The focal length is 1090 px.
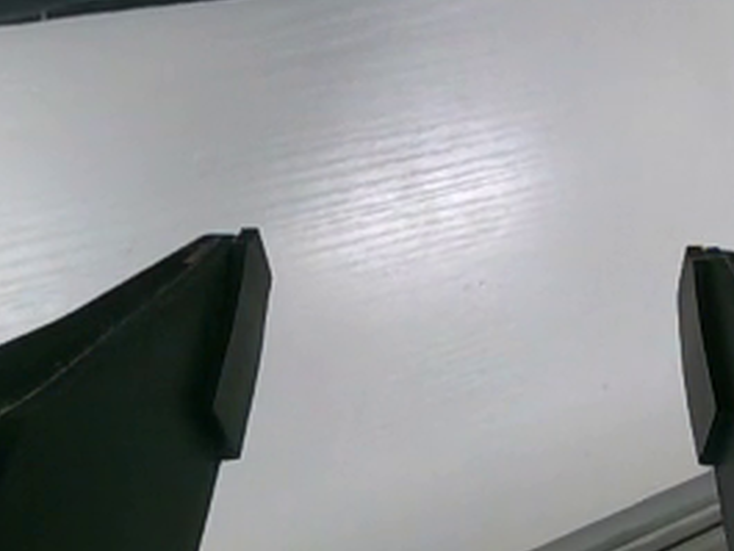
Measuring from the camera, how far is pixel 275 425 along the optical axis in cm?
36.3

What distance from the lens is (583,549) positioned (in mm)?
442

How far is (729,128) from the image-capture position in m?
0.39

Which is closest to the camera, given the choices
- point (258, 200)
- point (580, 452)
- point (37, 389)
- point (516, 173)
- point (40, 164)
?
point (37, 389)

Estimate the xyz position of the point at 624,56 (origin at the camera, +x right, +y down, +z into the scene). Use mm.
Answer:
(88, -75, 361)

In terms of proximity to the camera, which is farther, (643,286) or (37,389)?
(643,286)

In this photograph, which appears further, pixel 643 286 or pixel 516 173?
pixel 643 286

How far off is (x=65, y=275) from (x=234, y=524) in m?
0.10

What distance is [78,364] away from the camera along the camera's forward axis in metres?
0.10

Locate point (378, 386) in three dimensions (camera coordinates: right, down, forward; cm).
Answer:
(0.5, 3.6, 37.3)

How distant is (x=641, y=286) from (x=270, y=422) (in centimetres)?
14.5

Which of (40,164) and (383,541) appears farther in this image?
(383,541)

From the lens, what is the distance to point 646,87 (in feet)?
1.21

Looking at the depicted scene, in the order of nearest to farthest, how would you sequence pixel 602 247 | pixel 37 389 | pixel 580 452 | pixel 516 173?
pixel 37 389
pixel 516 173
pixel 602 247
pixel 580 452

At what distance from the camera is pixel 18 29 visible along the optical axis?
0.29 meters

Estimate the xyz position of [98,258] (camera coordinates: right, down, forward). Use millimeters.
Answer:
(-74, -6, 319)

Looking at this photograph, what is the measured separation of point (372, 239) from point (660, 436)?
0.16m

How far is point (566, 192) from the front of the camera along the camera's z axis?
1.223 ft

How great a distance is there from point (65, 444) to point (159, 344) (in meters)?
0.02

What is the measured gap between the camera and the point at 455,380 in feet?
1.26

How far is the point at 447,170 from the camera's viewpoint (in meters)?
0.35

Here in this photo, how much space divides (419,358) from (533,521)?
95 mm

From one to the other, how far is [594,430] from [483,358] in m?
0.07
